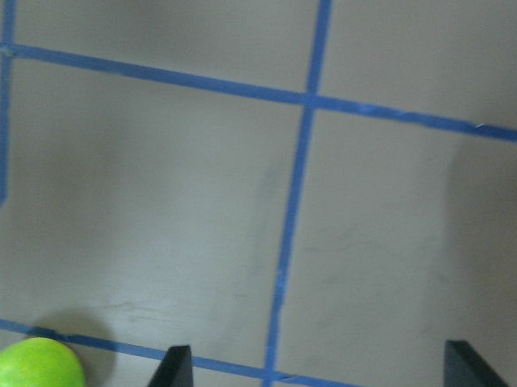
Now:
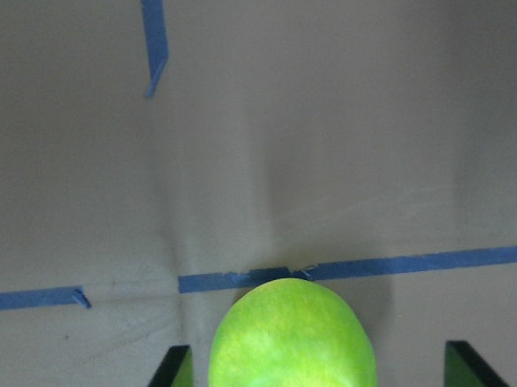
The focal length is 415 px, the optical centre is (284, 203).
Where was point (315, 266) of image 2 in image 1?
[73, 334]
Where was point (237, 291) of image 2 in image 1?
[24, 335]
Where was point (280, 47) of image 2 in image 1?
[70, 208]
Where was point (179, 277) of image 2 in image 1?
out of view
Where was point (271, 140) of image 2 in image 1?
[57, 256]
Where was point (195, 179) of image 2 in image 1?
[11, 266]
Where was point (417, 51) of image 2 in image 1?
[148, 229]
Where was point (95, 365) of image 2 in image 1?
out of view
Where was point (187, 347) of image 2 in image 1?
on the gripper
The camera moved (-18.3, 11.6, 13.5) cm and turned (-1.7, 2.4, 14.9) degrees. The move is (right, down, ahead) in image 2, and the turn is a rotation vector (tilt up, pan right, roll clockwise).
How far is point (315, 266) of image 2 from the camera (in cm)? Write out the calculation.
In image 1: (73, 334)
Lens distortion: small
Corrected for the turn = (73, 334) rotated by (1.7, -2.4, -14.9) degrees = (93, 376)
Disparity in x = 93 - 315 = -222 px
Pixels from centre = 93 - 284 = -191 px
Depth = (focal length · move right - pixels from centre · move ahead) / disparity = (415 · (-18.3) - (-191) · 13.5) / (-222) = (-7594.5 - (-2578.5)) / (-222) = -5016 / (-222) = 22.6 cm
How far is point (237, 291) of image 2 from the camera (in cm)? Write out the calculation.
In image 1: (24, 335)
Lens distortion: small
Corrected for the turn = (24, 335) rotated by (1.7, -2.4, -14.9) degrees = (45, 390)
Disparity in x = 45 - 237 = -192 px
Pixels from centre = 45 - 284 = -239 px
Depth = (focal length · move right - pixels from centre · move ahead) / disparity = (415 · (-18.3) - (-239) · 13.5) / (-192) = (-7594.5 - (-3226.5)) / (-192) = -4368 / (-192) = 22.8 cm
